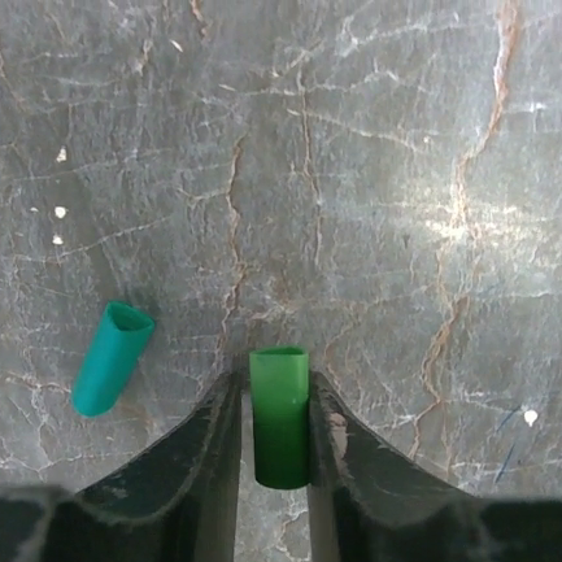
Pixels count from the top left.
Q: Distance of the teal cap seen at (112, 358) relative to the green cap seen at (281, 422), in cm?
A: About 4.8 cm.
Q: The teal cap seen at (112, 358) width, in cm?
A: About 1.2 cm.
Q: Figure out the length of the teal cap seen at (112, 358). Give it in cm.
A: About 3.2 cm.
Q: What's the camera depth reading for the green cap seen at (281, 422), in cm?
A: About 12.2 cm.
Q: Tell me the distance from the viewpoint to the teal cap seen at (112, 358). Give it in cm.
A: About 14.2 cm.
